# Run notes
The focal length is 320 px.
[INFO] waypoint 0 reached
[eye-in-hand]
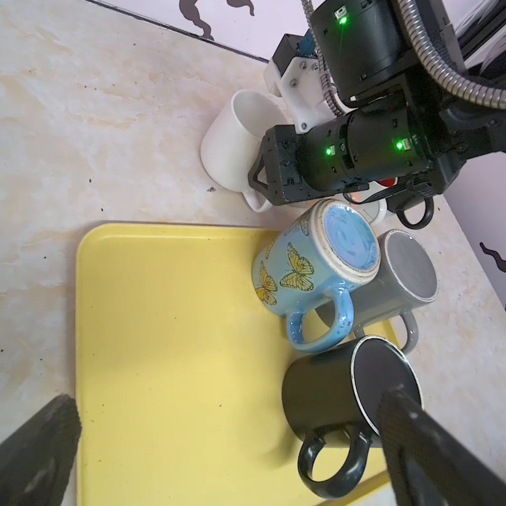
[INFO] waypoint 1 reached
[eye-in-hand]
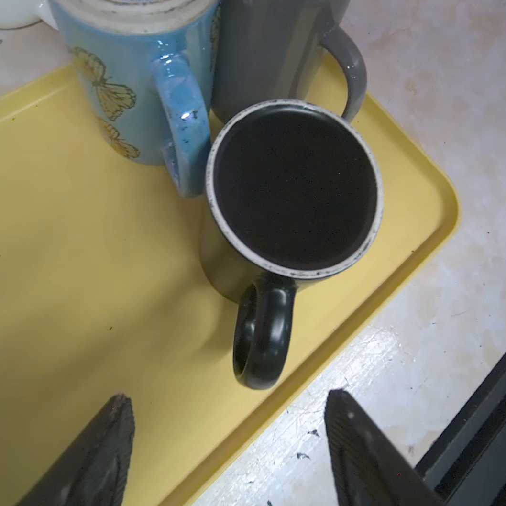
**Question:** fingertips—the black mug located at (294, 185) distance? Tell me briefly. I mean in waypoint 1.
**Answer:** It's 9.0 cm.

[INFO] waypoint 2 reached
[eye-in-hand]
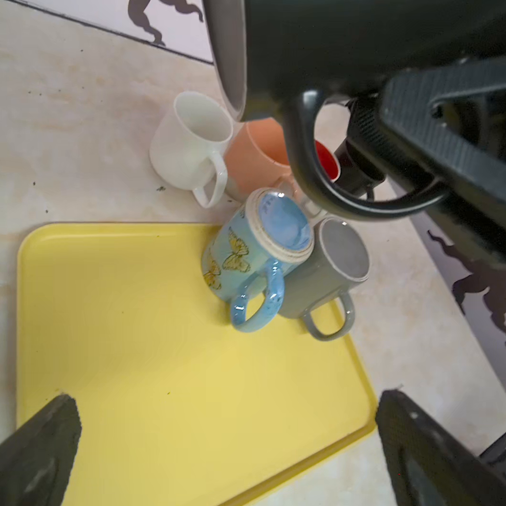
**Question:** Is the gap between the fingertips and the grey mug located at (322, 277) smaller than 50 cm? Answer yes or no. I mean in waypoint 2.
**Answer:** Yes.

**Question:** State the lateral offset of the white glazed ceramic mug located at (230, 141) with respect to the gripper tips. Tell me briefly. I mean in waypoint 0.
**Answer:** It's 0.9 cm to the right.

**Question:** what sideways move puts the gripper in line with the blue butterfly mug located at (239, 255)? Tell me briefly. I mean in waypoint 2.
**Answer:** Approximately 1.6 cm to the right.

